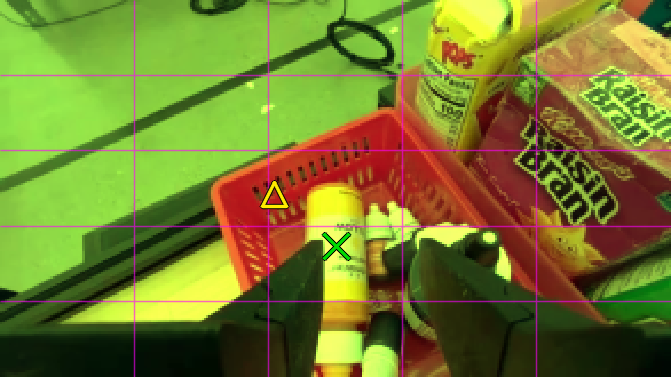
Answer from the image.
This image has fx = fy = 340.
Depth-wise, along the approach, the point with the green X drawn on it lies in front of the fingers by 6.0 centimeters.
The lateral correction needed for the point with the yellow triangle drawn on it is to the left.
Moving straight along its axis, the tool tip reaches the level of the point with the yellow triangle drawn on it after 9.1 centimeters.
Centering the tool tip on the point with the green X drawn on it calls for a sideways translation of 1.2 centimeters left.
